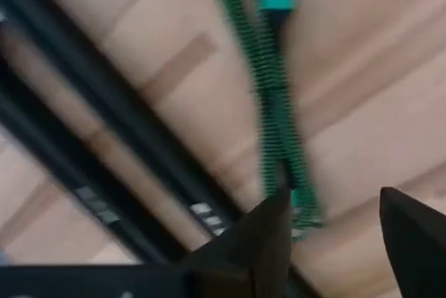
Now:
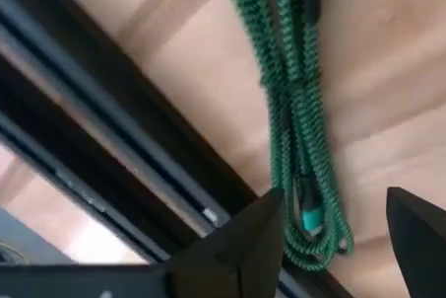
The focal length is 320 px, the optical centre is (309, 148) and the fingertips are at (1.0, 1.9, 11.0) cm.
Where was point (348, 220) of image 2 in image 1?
[319, 198]
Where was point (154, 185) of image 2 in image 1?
[163, 194]
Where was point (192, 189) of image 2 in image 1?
[192, 191]
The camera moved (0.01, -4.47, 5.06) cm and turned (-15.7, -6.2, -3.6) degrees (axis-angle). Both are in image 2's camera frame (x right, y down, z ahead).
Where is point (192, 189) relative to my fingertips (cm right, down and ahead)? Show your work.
In image 1: (192, 191)
Lens distortion: small
Corrected for the turn = (192, 191) rotated by (15.7, 6.2, 3.6) degrees = (230, 97)
Disparity in y = 97 - 189 = -92 px
Pixels from centre = 97 - 148 = -51 px
Depth = (focal length * move down - pixels from centre * move ahead) / disparity = (320 * (-4.47) - (-51) * 5.06) / (-92) = (-1430.4 - (-258.06)) / (-92) = -1172.34 / (-92) = 12.7 cm
Right of the camera = (x - centre x) * depth / focal length = (192 - 309) * 12.7 / 320 = -4.6 cm
Down from the camera = (y - centre y) * depth / focal length = (189 - 148) * 12.7 / 320 = 1.6 cm
From the fingertips = (right, down, depth) - fingertips = (-4.6, 1.6, 12.7) - (1.0, 1.9, 11.0) = (-5.6, -0.3, 1.7) cm
Between the fingers? no
